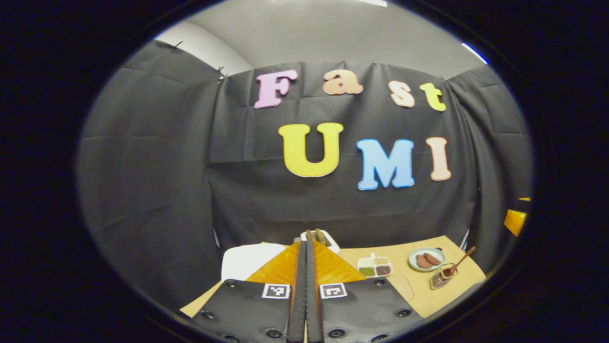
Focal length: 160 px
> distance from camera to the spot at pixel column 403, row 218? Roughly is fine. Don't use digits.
seventy-nine centimetres
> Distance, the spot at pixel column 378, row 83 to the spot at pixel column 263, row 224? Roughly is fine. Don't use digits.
one hundred thirty-two centimetres
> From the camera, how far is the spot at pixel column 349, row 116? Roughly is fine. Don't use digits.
eighty-three centimetres
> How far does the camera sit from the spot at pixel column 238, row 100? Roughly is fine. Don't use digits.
ninety-three centimetres
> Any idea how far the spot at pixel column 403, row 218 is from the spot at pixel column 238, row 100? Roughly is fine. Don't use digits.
one hundred forty-five centimetres
